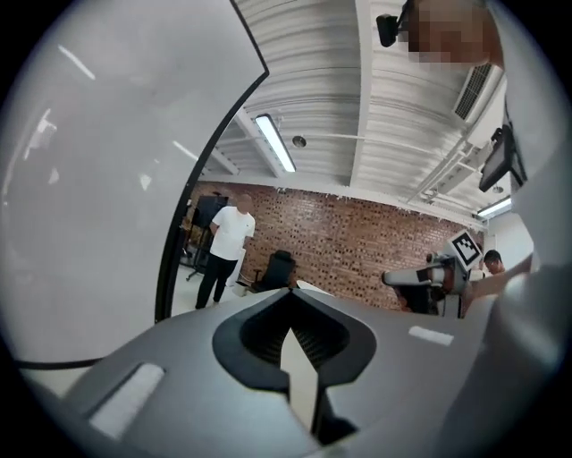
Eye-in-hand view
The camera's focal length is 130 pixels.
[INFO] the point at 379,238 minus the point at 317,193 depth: -56 centimeters
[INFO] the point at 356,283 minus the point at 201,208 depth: -51 centimeters
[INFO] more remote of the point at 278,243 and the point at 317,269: The point at 278,243
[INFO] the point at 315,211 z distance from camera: 256 centimeters
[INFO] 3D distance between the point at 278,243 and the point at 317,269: 90 centimeters
